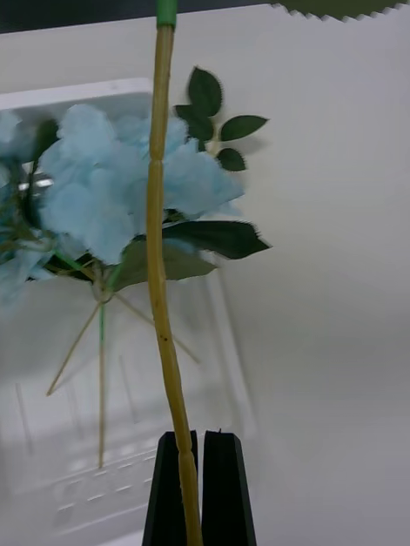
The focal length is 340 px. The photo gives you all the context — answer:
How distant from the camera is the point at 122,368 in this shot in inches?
14.37

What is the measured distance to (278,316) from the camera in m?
0.412

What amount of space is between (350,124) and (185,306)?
13.12 inches

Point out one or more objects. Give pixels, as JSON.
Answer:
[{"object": "blue flowers", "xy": [109, 203]}, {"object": "long tan stem", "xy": [156, 255]}]

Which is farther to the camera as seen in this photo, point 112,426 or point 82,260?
point 112,426

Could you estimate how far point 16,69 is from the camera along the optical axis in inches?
15.55

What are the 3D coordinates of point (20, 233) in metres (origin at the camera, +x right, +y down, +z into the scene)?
(-0.154, -0.033, 0.283)

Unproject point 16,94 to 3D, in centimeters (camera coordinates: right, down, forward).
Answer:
(-15.3, -14.6, 27.4)

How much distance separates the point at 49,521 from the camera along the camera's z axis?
0.331m

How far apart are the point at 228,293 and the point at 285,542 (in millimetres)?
289

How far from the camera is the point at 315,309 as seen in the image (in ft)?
1.379

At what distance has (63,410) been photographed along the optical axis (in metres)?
0.350

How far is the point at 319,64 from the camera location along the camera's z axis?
0.463m

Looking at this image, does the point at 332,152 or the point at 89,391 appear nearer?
the point at 89,391

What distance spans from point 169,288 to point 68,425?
0.176 m

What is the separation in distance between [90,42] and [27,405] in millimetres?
428

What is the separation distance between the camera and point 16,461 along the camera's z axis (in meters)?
0.336

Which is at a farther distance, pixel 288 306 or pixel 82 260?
pixel 288 306
